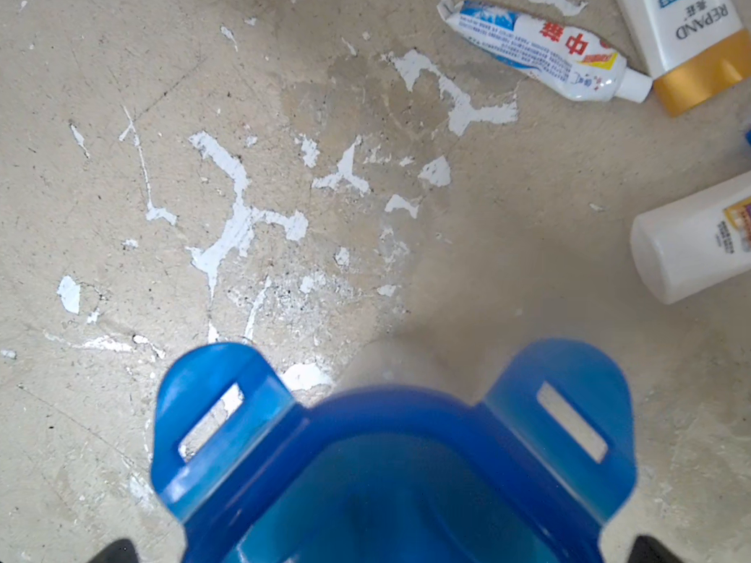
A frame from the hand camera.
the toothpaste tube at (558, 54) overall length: 9.2cm
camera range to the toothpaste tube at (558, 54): 22.1cm
